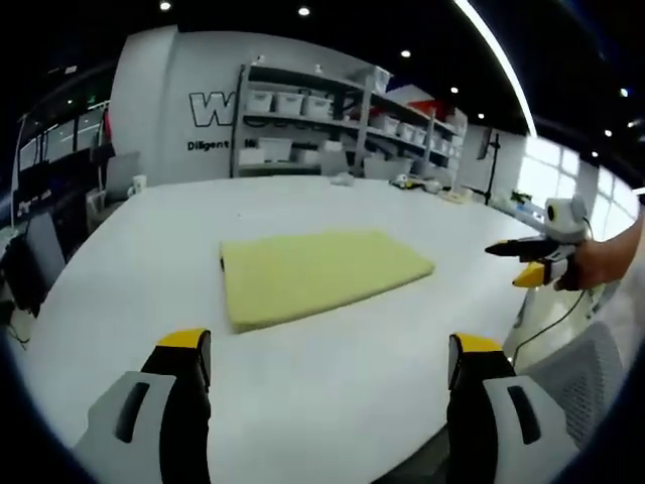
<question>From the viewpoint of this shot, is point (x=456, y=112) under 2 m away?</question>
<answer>nope</answer>
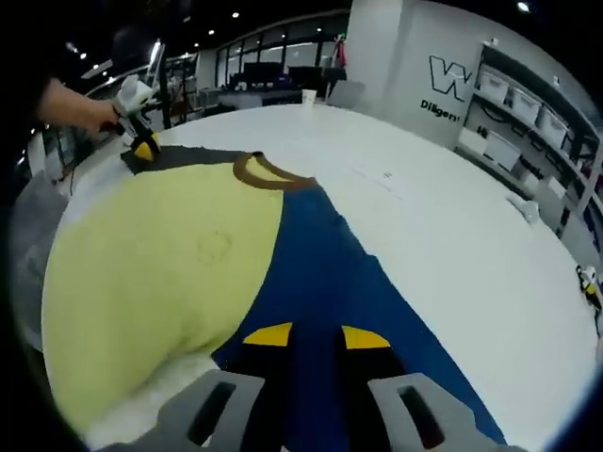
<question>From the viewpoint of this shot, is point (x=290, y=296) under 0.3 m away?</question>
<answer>yep</answer>
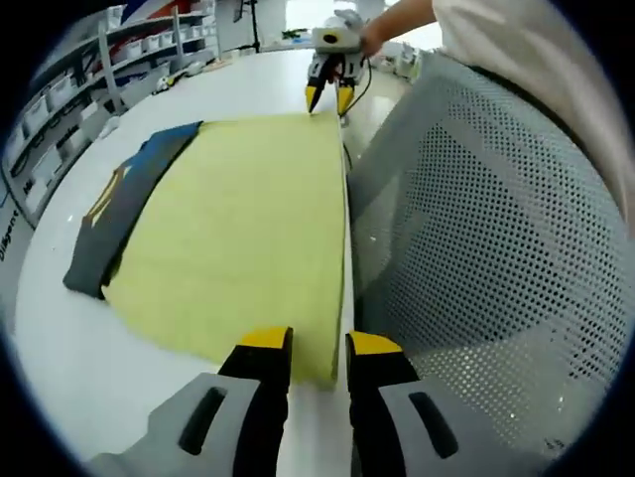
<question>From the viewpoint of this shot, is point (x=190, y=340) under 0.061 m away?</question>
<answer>nope</answer>
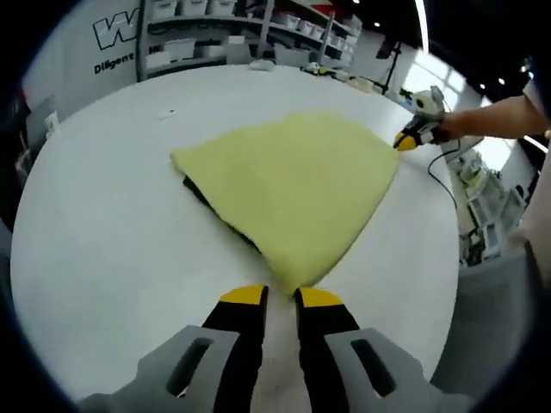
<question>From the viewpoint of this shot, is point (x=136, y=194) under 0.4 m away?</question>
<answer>yep</answer>
